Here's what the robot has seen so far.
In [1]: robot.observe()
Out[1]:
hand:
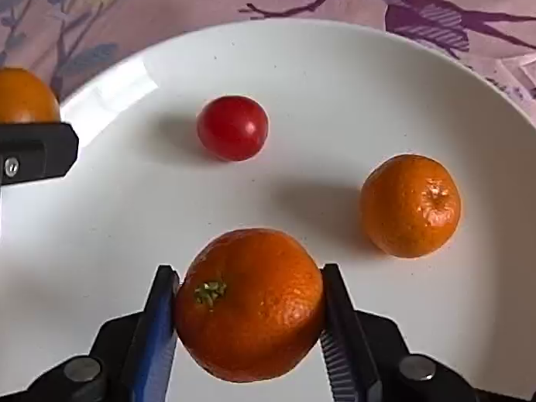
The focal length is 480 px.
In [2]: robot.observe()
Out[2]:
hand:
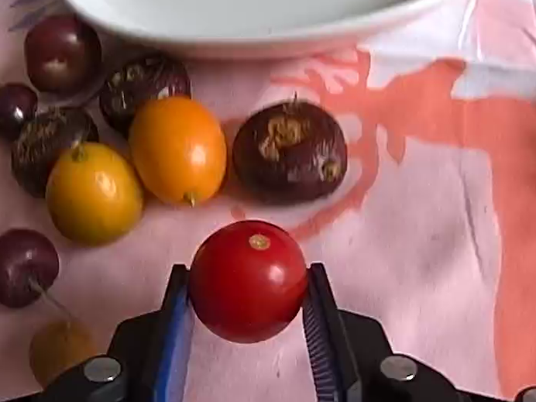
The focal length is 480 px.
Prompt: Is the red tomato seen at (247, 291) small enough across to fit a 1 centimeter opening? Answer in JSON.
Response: {"estimate": false}

